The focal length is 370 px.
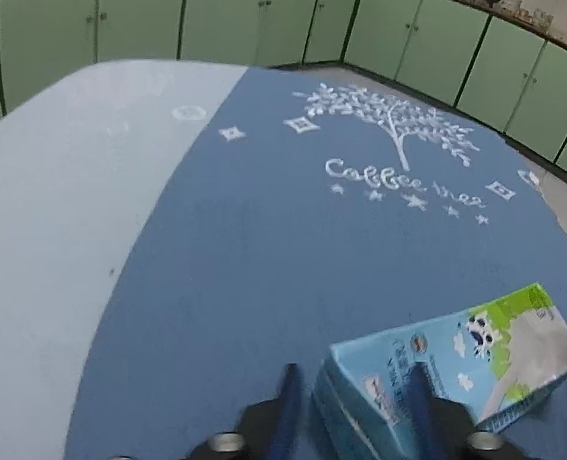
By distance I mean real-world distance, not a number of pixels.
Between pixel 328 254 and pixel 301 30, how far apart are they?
7.326ft

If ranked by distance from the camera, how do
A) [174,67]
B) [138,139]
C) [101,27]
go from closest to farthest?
[138,139], [174,67], [101,27]

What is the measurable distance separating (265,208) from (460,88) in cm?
222.4

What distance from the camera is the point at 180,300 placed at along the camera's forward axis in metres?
0.16

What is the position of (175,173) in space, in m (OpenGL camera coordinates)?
(-0.074, 0.039, -0.238)

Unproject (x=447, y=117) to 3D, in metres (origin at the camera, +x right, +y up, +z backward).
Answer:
(0.199, 0.149, -0.413)

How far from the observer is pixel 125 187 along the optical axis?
222mm

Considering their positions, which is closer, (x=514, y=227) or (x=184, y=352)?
(x=184, y=352)

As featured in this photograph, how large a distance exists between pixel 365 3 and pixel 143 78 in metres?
2.35

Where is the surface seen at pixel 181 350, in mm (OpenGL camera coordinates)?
(-43, -47, -140)

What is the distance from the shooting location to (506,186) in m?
0.29

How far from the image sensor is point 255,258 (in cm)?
18.5

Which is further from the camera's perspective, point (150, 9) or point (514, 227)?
point (150, 9)

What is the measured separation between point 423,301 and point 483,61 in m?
2.20

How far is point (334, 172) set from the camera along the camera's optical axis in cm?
26.2

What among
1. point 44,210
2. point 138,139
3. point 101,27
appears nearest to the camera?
point 44,210

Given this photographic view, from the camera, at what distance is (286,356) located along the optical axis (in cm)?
14.3

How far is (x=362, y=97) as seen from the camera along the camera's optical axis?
15.97 inches

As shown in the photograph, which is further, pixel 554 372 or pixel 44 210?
pixel 44 210

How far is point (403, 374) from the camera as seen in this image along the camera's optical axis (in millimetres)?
105

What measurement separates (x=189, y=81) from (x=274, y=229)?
27.0 cm

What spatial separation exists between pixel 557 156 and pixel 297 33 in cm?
172.8

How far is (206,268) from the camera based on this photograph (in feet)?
0.58
